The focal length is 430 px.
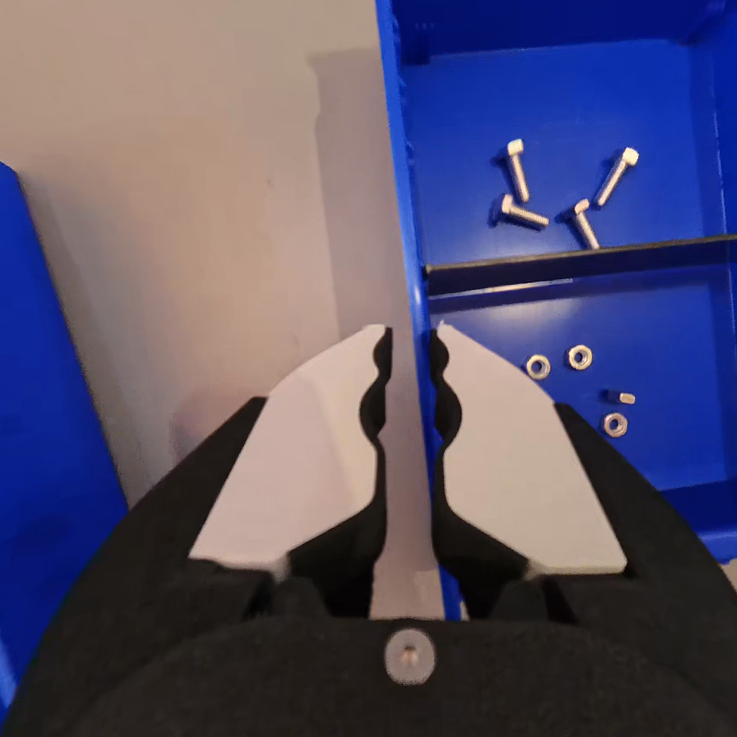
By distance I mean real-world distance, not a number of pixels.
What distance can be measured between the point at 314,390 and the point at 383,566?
18.8 centimetres

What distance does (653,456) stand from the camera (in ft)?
0.784

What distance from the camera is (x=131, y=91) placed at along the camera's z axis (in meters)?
0.243

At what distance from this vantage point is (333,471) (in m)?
0.079

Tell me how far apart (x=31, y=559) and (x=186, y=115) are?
0.726 ft

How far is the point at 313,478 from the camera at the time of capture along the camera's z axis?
0.255 feet

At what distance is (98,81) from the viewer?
24.4 cm

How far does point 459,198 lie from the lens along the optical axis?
23.7 cm

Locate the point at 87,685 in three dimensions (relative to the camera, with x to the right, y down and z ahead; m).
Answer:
(-0.032, 0.037, 0.054)

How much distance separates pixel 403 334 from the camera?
9.58 inches

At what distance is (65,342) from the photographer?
9.51 inches

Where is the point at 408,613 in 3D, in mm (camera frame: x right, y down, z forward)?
(25, 143, 250)

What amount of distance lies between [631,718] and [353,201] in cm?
24.0

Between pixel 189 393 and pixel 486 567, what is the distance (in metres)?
0.217

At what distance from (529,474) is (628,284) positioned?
21.3cm

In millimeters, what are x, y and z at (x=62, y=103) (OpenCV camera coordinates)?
(-160, -141, 245)

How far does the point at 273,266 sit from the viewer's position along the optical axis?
24.5cm
